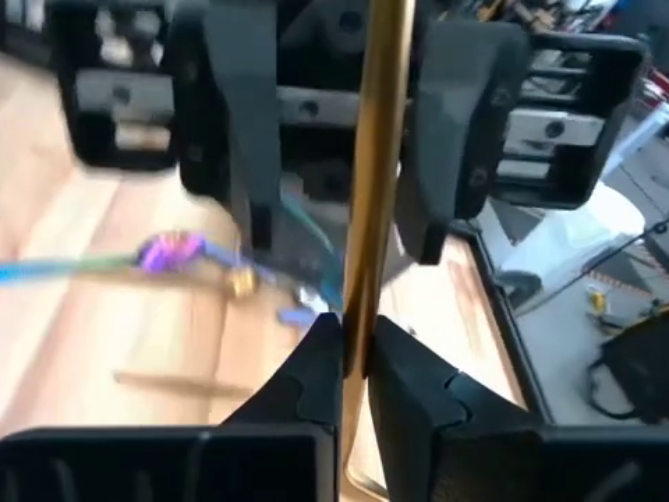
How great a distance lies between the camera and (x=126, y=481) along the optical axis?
0.035 m

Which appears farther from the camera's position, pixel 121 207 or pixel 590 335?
pixel 590 335

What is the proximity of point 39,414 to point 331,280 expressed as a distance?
12.08 inches

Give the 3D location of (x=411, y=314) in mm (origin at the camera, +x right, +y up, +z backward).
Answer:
(98, -81, -580)

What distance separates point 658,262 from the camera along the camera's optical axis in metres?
4.037

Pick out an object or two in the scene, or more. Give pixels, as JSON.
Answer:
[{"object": "gold spoon", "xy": [372, 166]}]

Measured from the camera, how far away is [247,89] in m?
0.119

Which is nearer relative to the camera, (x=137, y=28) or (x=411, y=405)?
(x=411, y=405)

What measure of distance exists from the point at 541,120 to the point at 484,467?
0.447ft

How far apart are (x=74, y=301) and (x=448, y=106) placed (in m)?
0.359

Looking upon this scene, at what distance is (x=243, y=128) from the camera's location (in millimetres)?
110

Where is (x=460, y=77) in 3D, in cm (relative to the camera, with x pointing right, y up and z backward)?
(3.6, 5.0, -13.1)

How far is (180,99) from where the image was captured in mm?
137

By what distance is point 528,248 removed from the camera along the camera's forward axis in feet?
8.305

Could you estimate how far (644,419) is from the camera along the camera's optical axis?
7.216 ft

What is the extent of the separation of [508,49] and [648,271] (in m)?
4.497

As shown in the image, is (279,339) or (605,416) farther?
(605,416)

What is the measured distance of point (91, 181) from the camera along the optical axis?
0.464 meters
